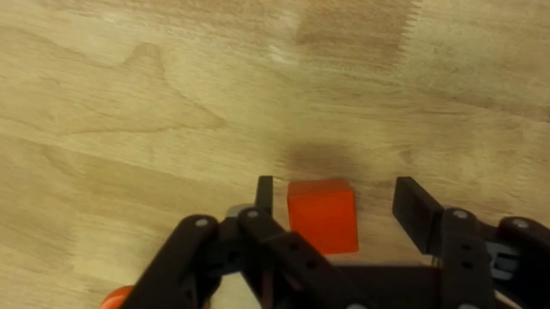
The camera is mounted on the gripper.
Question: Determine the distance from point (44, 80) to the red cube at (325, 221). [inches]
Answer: 7.0 in

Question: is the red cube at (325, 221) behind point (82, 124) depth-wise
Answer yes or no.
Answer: no

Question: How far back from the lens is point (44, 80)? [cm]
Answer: 18.3 cm

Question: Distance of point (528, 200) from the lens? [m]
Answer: 0.175 m

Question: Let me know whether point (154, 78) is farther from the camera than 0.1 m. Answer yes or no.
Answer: yes

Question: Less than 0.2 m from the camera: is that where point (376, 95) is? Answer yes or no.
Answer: yes

